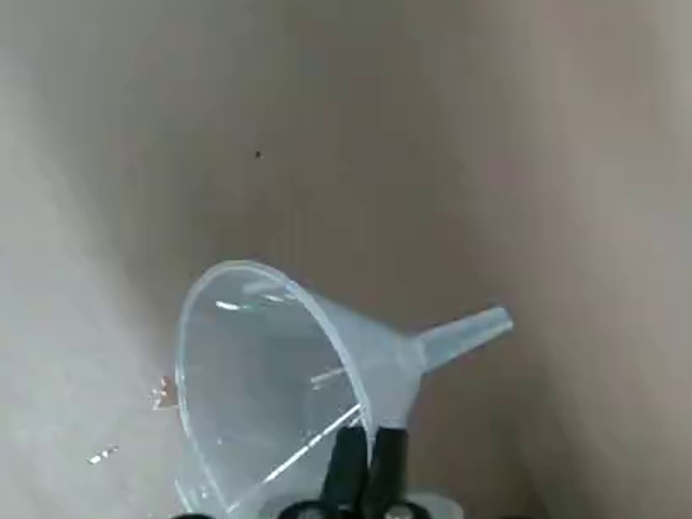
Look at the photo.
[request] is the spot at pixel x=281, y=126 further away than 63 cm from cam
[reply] No.
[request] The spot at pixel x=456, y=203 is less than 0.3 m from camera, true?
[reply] No.
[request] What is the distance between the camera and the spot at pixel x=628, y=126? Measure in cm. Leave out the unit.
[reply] 41.2
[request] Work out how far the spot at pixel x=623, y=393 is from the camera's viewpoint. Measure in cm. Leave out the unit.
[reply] 43.3
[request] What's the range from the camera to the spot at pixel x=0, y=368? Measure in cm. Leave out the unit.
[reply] 35.1
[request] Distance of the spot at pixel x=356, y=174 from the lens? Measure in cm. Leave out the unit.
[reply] 37.8
